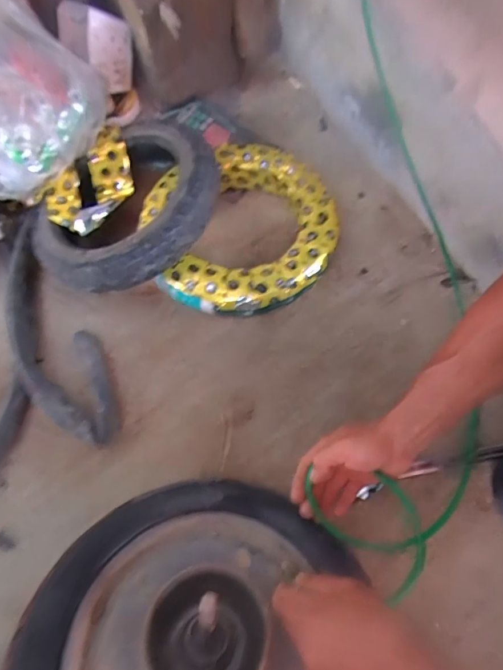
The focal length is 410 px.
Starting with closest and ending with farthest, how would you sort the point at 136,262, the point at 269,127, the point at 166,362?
the point at 136,262
the point at 166,362
the point at 269,127

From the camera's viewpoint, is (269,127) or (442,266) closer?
(442,266)

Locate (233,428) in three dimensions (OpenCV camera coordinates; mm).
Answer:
(-29, 147, 652)

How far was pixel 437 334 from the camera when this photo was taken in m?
0.703

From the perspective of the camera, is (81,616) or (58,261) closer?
(81,616)

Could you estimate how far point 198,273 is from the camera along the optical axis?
2.388 feet

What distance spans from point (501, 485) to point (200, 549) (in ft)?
1.364

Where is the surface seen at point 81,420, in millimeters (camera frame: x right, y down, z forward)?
(-264, 133, 644)

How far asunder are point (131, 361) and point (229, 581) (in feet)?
1.310

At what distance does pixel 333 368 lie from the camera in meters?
0.695

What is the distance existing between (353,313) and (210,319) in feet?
0.856

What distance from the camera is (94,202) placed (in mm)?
835

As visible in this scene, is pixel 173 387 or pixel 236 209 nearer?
pixel 173 387

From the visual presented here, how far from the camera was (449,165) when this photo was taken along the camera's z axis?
0.691 metres

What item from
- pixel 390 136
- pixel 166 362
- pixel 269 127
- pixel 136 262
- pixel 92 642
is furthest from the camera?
pixel 269 127

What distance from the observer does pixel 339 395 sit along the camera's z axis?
2.204 ft

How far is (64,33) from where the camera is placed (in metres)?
0.971

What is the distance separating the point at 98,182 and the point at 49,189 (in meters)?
0.093

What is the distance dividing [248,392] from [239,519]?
0.702ft

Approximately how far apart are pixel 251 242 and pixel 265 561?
1.844ft

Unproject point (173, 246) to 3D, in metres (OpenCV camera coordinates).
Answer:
(-0.129, -0.146, 0.684)

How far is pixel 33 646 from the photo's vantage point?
0.404 meters

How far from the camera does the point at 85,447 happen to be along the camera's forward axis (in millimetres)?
649
